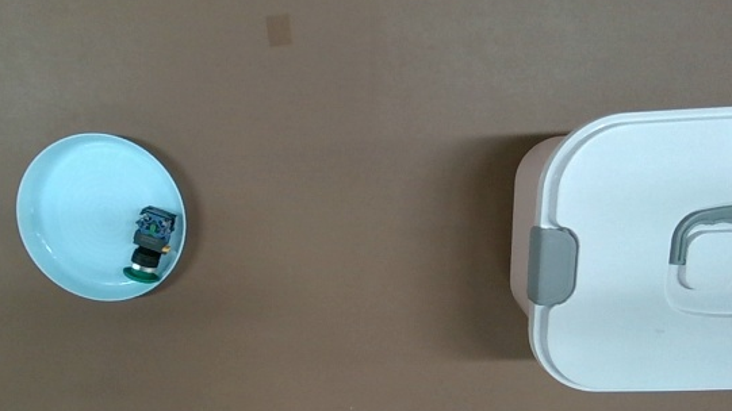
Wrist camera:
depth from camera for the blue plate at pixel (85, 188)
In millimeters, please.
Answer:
Roughly 577 mm.
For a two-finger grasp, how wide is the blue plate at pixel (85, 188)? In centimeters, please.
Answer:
Roughly 18.4 cm.
